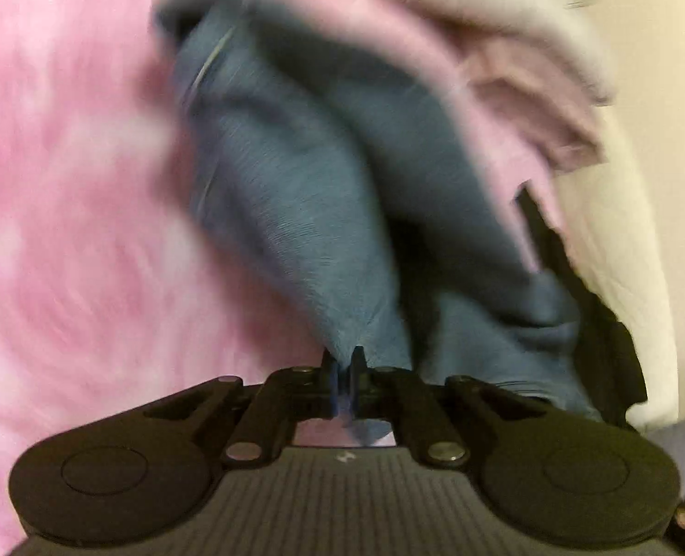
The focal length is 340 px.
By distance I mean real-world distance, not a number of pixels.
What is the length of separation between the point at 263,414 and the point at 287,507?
0.030 m

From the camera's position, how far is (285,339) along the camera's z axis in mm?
190

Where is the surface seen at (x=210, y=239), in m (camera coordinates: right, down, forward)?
(-0.071, -0.021, 0.174)

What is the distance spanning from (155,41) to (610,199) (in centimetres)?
87.8

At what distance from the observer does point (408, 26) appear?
435 mm

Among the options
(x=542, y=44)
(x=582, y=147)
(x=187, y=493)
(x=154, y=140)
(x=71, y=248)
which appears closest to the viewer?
(x=187, y=493)

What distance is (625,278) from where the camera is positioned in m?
0.571

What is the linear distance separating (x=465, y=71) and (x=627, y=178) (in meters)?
0.484

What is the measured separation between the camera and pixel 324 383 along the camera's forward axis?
10.3 cm

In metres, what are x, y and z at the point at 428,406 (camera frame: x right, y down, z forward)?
(0.022, 0.032, 0.080)

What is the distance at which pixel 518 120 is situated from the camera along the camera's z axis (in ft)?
2.068

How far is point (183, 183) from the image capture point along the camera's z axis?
0.170m

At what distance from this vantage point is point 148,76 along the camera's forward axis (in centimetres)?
16.3

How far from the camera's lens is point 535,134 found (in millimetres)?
668

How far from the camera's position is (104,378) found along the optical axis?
0.402ft

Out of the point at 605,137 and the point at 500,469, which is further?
the point at 605,137

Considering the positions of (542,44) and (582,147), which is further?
(582,147)

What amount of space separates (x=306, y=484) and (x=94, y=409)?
0.124m

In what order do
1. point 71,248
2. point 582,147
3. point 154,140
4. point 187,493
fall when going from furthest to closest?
point 582,147
point 154,140
point 71,248
point 187,493

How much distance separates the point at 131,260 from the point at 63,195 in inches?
2.03

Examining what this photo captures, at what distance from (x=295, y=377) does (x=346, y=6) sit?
449 mm

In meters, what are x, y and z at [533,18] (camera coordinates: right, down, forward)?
(0.386, -0.527, 0.459)
